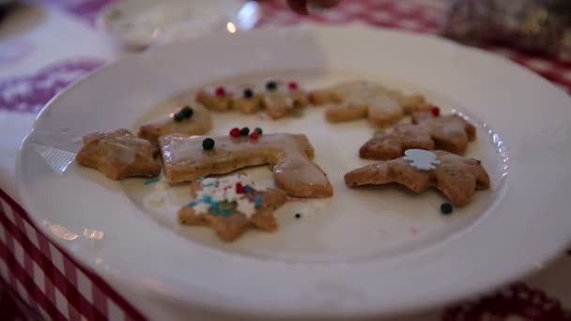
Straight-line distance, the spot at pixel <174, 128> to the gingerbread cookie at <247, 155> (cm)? 4.8 centimetres
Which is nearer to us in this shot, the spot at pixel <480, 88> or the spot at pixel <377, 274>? The spot at pixel <377, 274>
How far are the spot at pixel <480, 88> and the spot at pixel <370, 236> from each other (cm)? 13.5 centimetres
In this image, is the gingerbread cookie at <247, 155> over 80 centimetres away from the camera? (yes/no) No
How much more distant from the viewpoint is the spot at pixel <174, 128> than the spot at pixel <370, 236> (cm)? 6.6 centimetres
